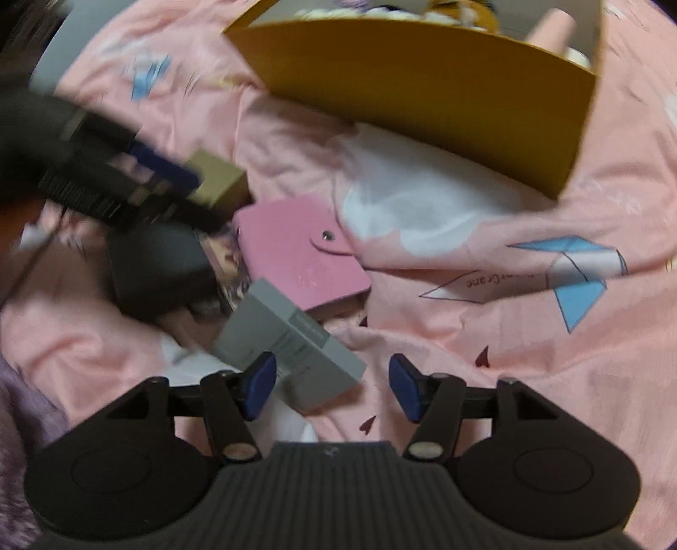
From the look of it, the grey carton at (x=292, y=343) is 15 centimeters from the camera.
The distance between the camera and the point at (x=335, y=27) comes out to 15 centimeters.
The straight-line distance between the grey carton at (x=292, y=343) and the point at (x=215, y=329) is 10 centimeters.
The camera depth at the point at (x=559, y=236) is 14 centimeters.
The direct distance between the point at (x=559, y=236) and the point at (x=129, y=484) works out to 20 centimeters.
